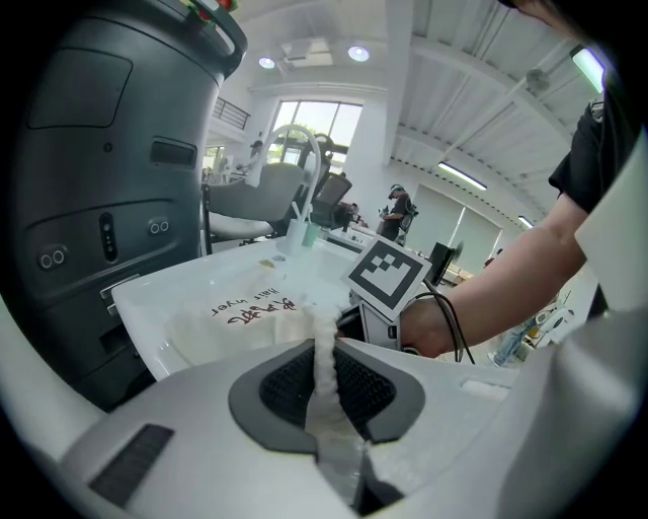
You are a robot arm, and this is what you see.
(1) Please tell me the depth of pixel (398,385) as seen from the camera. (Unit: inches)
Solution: The camera is 2.0 inches from pixel (398,385).
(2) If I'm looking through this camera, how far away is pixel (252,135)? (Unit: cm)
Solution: The camera is 485.8 centimeters from pixel (252,135).
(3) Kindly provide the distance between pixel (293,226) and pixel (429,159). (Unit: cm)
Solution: Roughly 433.4 centimeters in a straight line.
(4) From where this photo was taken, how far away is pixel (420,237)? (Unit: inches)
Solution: Roughly 170.5 inches from the viewpoint.
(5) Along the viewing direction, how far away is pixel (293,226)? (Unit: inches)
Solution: 18.2 inches, roughly.
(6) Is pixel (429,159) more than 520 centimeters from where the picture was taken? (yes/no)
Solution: no
